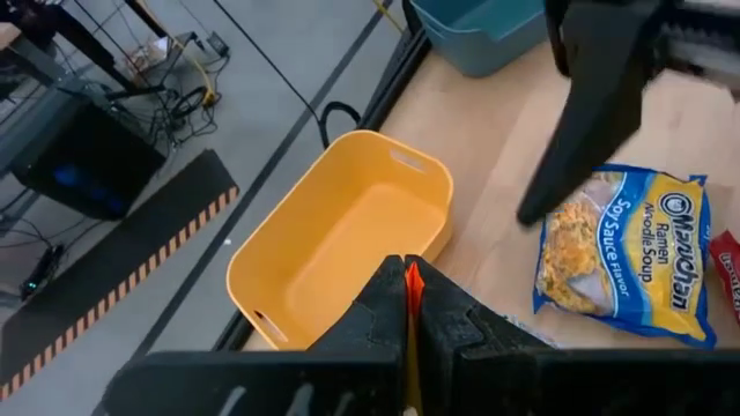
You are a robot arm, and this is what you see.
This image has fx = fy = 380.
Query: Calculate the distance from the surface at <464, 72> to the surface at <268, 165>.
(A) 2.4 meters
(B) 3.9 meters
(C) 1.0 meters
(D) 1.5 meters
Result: (D)
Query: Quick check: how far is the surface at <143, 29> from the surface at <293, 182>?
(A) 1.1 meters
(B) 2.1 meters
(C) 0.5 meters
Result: (B)
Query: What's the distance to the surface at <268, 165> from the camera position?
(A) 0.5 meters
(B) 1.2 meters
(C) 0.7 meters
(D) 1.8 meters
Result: (D)
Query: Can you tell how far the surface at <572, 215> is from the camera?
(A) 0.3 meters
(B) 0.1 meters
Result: (A)
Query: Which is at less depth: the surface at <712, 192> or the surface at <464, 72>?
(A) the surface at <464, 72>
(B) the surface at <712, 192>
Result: (B)
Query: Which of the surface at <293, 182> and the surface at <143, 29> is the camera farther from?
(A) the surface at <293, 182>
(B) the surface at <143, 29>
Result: (B)
